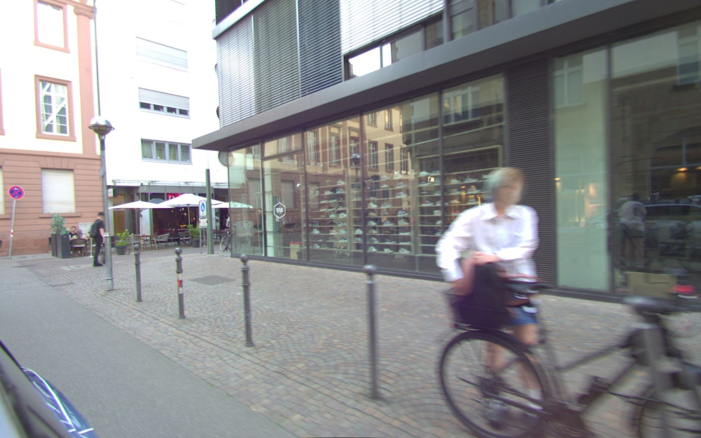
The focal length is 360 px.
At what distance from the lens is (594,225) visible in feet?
18.4

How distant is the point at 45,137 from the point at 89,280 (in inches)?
485

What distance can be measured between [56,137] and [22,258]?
19.4ft

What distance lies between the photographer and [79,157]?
1880 cm

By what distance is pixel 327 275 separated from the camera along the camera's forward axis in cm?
845

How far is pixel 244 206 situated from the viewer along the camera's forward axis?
26093mm

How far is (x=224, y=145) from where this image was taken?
1239 cm

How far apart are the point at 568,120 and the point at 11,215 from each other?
22130mm

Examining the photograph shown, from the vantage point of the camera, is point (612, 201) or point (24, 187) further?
point (24, 187)

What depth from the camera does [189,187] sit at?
23.0 metres

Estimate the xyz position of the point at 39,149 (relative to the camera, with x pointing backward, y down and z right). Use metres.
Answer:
(-17.74, -3.26, -14.87)

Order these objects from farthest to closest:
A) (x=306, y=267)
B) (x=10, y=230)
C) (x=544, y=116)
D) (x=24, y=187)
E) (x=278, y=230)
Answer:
(x=24, y=187)
(x=10, y=230)
(x=278, y=230)
(x=306, y=267)
(x=544, y=116)

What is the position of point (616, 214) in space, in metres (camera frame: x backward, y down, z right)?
(-5.18, -0.04, 3.86)

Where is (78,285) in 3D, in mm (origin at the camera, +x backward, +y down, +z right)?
(-9347, 1688, -6835)

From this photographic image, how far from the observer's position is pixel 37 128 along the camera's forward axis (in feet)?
58.1

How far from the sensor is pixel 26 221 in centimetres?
1733

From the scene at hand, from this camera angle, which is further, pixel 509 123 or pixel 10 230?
pixel 10 230

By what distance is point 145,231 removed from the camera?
21140 mm

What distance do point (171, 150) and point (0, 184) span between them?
27.1 ft

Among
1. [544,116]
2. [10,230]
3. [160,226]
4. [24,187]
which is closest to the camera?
[544,116]

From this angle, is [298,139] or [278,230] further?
[278,230]

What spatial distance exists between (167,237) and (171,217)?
298 inches

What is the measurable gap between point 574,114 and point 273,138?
808cm
